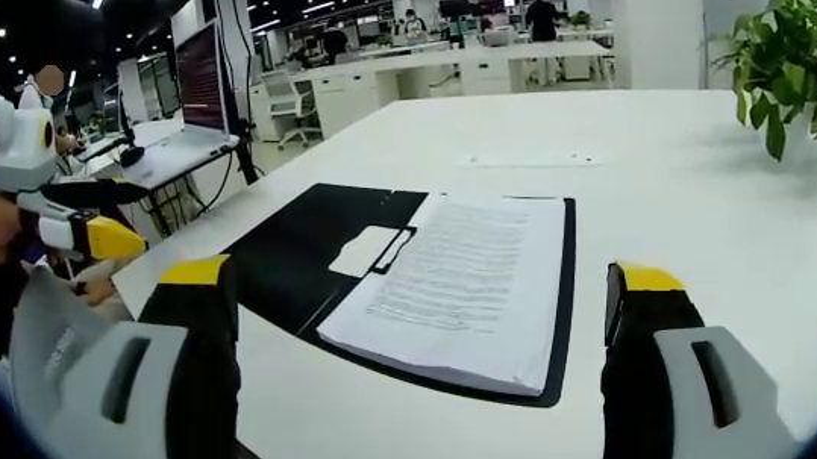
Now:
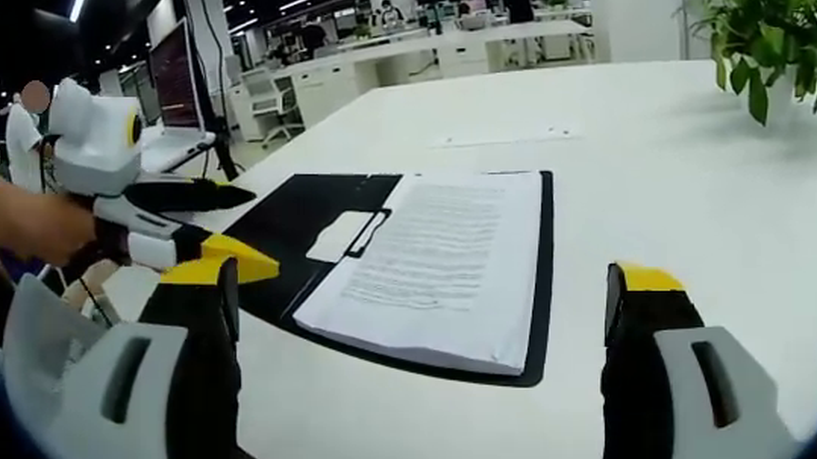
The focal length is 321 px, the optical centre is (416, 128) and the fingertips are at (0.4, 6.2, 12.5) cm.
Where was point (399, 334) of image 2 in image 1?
[424, 352]
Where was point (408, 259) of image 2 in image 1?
[434, 279]
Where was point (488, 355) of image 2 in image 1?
[510, 376]
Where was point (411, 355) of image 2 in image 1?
[435, 373]
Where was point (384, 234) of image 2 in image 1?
[410, 252]
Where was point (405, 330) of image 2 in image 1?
[430, 350]
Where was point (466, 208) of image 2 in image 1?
[490, 231]
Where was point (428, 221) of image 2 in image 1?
[453, 242]
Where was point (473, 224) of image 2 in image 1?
[497, 248]
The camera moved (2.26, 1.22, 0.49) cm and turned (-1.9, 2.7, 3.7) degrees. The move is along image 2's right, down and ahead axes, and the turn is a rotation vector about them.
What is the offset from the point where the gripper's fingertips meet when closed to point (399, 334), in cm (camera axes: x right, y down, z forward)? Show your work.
In image 1: (424, 352)
Lens distortion: too large to triangulate
Estimated depth ≈ 22.7 cm
Right of the camera ≈ -1.4 cm
Down from the camera ≈ 17.1 cm
Offset = (right, down, depth) - fingertips = (-1.4, 17.1, 22.7) - (0.4, 6.2, 12.5) = (-1.8, 10.9, 10.2) cm
If I closed now, would that point be between the fingertips? no
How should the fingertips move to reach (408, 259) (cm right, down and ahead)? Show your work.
In image 1: (434, 279)
Lens distortion: too large to triangulate
Estimated depth ≈ 31.8 cm
Right of the camera ≈ -0.8 cm
Down from the camera ≈ 13.8 cm
Offset = (right, down, depth) - fingertips = (-0.8, 13.8, 31.8) - (0.4, 6.2, 12.5) = (-1.2, 7.6, 19.3) cm
If I closed now, would that point be between the fingertips? no
